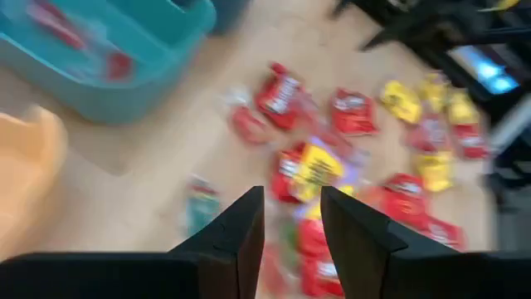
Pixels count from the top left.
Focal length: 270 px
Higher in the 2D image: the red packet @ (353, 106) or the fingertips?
the red packet @ (353, 106)
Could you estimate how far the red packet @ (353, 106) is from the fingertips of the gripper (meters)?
0.299
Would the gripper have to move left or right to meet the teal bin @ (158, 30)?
left
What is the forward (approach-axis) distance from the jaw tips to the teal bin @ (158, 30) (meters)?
0.208
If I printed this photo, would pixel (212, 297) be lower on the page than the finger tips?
yes
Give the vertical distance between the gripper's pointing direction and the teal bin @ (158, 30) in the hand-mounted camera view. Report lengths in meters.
up: 0.080
